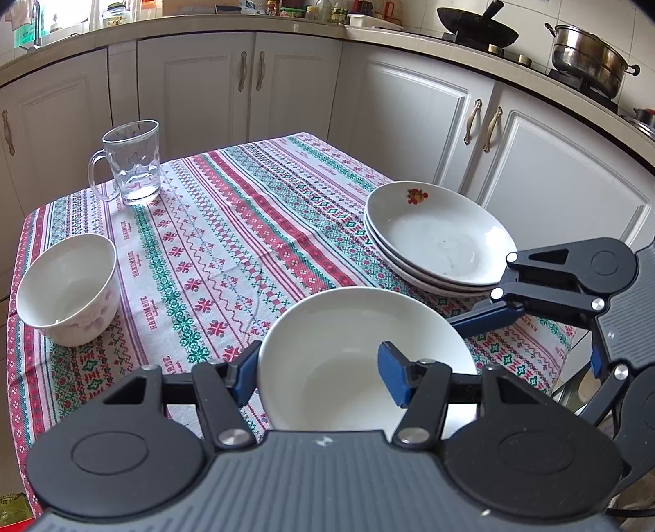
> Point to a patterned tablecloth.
(229, 230)
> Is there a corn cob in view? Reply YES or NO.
NO.
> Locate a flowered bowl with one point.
(69, 289)
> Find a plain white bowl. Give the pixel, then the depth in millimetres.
(360, 339), 180 mm
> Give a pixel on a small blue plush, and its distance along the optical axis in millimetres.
Not found.
